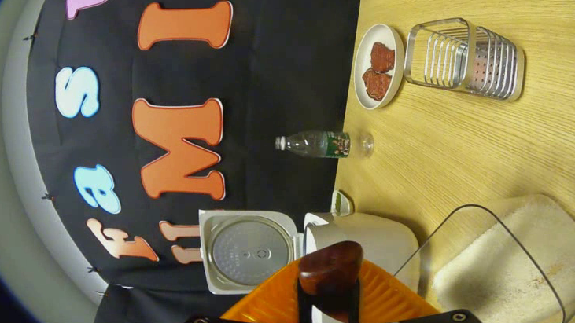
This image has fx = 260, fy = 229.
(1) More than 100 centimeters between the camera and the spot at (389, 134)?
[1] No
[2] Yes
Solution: 1
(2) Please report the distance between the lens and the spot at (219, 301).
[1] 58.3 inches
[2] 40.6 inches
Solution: 2
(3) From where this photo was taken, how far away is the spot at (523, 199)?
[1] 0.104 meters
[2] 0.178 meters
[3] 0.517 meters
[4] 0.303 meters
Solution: 2
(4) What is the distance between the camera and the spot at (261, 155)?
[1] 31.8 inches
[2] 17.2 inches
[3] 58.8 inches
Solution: 1
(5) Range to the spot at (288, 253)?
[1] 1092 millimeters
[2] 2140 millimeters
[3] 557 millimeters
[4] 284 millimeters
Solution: 3
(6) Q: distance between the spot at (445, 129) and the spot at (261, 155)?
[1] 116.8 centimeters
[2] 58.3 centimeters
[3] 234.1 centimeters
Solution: 2
